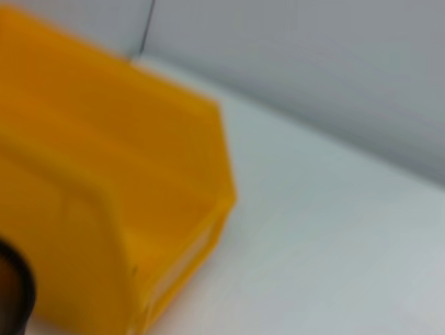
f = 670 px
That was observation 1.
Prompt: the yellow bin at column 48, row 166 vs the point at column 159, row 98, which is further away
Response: point at column 159, row 98

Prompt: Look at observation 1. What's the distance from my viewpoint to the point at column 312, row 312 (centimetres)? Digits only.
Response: 45.5

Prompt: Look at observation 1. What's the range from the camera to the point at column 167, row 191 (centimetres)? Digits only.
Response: 46.9

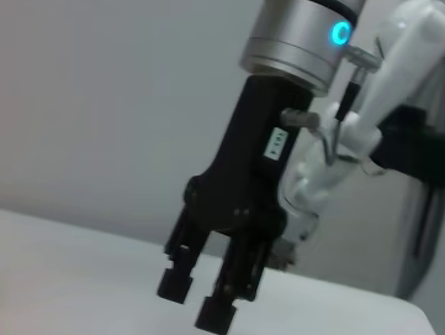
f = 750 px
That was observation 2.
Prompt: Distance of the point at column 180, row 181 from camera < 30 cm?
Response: Nope

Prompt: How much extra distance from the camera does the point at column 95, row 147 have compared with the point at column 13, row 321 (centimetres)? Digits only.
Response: 29.6

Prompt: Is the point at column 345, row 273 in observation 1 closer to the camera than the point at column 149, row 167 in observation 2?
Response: Yep

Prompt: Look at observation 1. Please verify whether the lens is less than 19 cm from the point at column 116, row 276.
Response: Nope

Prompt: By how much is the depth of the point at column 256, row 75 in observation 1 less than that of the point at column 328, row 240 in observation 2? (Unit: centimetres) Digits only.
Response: 183.9

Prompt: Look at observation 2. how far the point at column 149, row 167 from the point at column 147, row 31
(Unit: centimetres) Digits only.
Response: 14.9

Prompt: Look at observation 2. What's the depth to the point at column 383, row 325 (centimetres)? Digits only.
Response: 69.3

